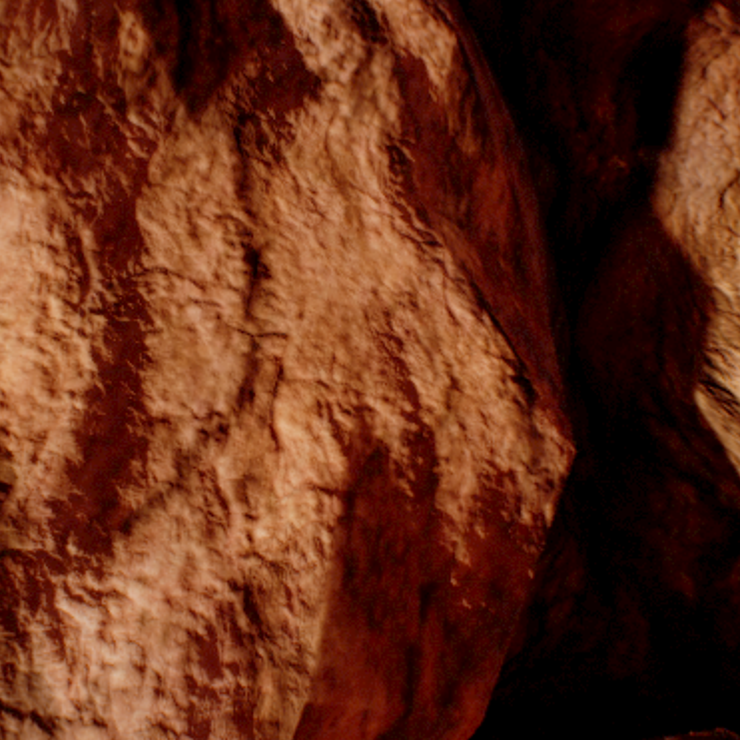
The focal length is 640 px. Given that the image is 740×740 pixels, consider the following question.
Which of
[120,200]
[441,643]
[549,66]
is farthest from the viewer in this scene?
[549,66]

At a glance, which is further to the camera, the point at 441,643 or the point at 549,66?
the point at 549,66

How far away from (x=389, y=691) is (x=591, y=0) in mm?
4927

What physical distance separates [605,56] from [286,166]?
3.55m

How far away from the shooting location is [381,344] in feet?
7.95

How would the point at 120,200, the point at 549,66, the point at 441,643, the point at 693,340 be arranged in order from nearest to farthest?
1. the point at 120,200
2. the point at 441,643
3. the point at 549,66
4. the point at 693,340

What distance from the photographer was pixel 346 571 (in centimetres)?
203

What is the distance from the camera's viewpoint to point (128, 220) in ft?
6.67

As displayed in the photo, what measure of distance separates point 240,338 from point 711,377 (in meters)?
4.20

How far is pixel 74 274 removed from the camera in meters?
1.87

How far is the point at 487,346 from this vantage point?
8.89 ft

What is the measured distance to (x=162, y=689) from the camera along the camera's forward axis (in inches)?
62.9

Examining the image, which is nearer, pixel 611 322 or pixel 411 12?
pixel 411 12

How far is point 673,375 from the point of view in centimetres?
503

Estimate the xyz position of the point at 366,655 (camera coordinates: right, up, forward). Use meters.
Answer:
(-0.03, -0.87, 2.01)

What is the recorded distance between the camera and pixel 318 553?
1.97 m

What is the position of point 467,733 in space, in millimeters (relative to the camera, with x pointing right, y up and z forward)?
(316, -1261, 2371)

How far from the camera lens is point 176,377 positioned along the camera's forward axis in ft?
6.39

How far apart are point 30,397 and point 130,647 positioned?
2.39ft

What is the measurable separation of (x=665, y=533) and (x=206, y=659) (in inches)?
145

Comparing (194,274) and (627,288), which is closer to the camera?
(194,274)

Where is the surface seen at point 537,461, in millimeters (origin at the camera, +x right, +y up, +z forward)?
(624, -350, 2640)

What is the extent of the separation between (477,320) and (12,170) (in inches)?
72.4
